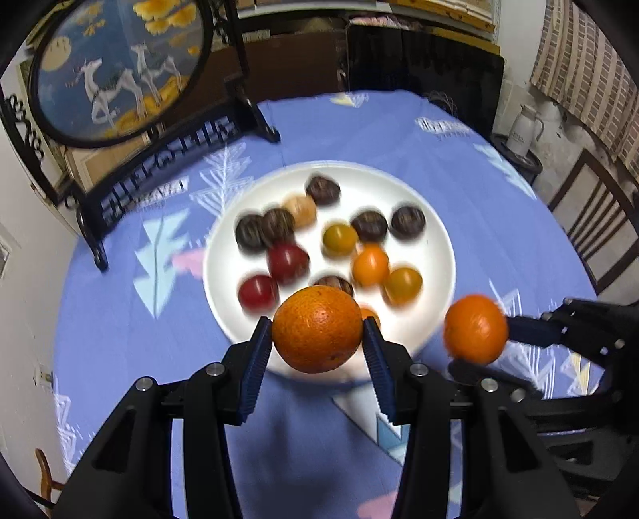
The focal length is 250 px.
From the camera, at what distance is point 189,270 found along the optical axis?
0.877 feet

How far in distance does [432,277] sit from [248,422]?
22.7 cm

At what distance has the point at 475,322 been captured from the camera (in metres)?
0.109

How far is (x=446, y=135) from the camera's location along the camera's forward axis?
0.391 meters

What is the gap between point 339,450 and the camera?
0.164 meters

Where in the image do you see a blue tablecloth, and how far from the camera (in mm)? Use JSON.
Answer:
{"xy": [119, 319], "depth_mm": 237}

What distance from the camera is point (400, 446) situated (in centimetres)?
16.1

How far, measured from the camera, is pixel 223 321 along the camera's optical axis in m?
0.198

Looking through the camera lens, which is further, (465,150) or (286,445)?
(465,150)

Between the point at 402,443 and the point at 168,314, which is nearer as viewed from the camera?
the point at 402,443

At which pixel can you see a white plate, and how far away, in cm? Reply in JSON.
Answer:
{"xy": [431, 239], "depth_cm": 25.0}

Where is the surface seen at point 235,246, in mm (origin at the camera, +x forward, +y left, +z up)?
(262, 90, 17)

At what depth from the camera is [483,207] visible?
11.55 inches

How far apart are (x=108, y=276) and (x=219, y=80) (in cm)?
95.5

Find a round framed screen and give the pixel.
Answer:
(119, 67)

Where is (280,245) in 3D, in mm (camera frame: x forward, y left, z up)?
(224, 32, 16)

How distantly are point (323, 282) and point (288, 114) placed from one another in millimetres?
430

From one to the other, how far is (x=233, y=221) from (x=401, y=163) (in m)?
0.266

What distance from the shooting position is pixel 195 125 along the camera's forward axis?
1.111ft
